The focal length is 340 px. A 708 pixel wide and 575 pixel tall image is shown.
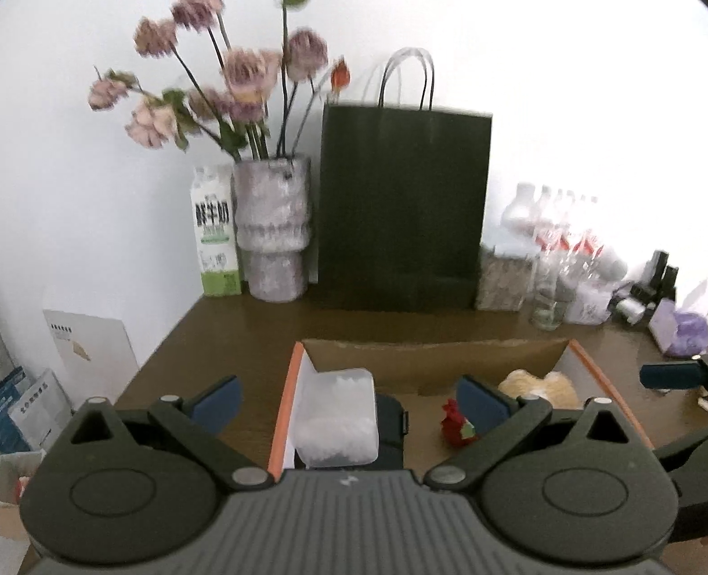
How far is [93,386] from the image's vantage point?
2.937ft

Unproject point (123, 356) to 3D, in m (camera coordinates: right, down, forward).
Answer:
(-0.682, 0.201, 0.816)

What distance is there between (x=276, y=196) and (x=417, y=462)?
408 millimetres

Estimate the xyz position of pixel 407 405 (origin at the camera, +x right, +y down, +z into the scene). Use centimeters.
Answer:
(6.1, 13.3, 36.1)

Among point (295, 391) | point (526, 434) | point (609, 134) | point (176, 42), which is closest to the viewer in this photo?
point (526, 434)

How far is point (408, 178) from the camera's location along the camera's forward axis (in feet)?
1.566

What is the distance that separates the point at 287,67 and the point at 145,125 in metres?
0.200

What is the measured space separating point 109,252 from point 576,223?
41.69 inches

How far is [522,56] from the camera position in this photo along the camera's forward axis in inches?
18.01

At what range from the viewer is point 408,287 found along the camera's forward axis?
1.790 feet

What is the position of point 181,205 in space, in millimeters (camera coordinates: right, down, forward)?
(-359, -172, 624)

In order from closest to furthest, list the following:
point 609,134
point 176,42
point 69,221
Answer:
point 176,42
point 609,134
point 69,221

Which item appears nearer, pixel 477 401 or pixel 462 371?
pixel 477 401

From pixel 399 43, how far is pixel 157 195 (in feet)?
1.858

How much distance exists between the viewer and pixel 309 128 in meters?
0.539

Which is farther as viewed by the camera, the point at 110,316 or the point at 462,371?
the point at 110,316

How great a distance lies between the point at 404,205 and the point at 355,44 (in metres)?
0.309

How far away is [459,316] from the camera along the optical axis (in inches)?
21.64

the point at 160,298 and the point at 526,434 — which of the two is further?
the point at 160,298

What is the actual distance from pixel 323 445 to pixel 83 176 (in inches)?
32.55

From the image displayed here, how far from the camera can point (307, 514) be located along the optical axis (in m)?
0.047

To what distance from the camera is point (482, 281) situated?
0.541 metres

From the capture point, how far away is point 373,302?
56.1 cm
